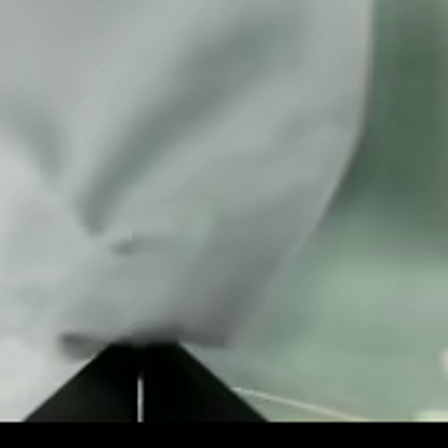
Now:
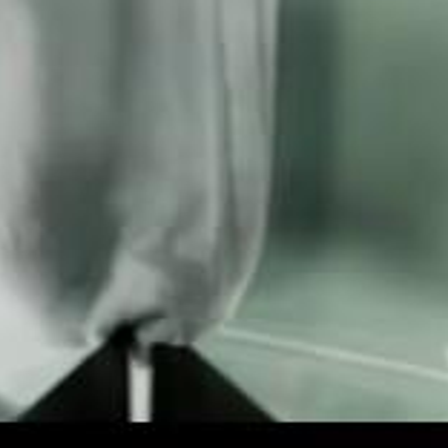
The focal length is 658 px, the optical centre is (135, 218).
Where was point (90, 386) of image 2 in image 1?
on the gripper
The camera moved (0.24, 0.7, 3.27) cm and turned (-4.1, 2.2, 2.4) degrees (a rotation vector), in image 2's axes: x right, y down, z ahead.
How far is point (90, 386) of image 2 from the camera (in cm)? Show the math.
In image 1: it moves with the camera, so can't triangulate
Estimated depth ≈ 14.9 cm
